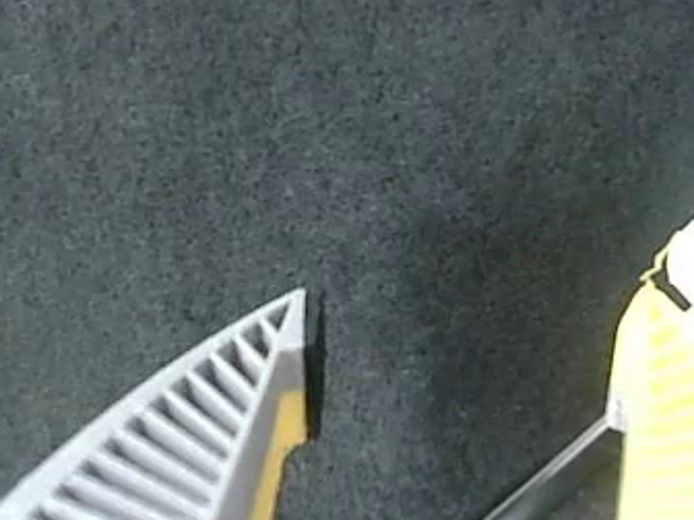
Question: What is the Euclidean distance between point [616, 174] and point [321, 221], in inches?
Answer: I'd say 1.7 in.

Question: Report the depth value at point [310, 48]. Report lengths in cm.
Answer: It's roughly 14.3 cm from the lens.

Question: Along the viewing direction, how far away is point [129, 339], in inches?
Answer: Point [129, 339] sits about 6.1 in away.

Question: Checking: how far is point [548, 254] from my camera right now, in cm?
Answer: Its depth is about 13.3 cm.

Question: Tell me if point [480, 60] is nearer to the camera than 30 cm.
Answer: Yes.

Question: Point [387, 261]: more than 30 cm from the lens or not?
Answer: No.

